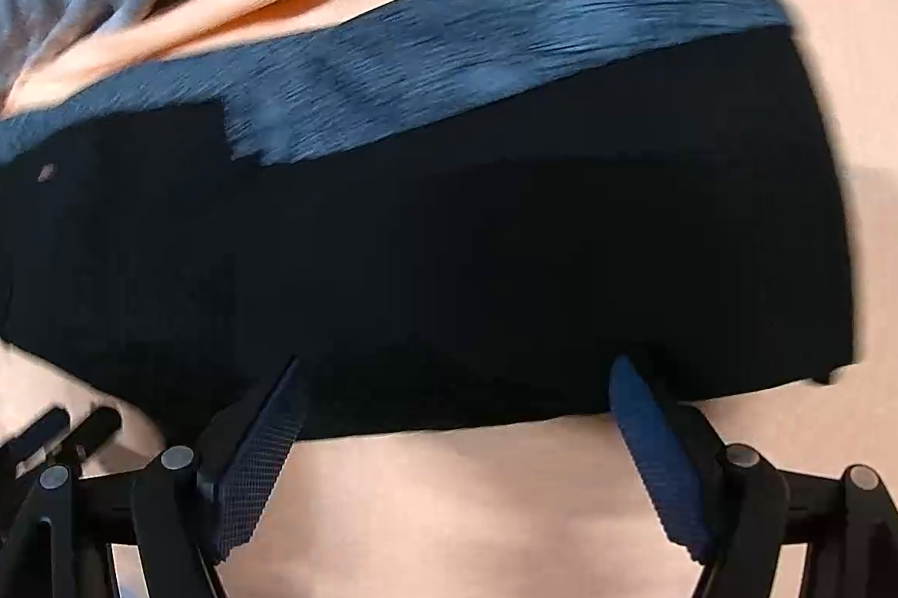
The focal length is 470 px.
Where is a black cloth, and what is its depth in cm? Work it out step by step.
Position in the image: (467, 269)
Edge pixels: (385, 139), (424, 427)
Size in the image = sqrt((424 - 385)**2 + (427 - 139)**2) = 291 px
Physical size ~ 10.7 cm
Depth = focal length * physical size / size in the image = 470 * 10.7 / 291 = 17.3 cm
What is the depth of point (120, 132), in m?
0.21
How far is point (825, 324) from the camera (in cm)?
12.7
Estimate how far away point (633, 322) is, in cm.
14.5
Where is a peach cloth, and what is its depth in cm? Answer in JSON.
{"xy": [500, 567], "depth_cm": 15.2}
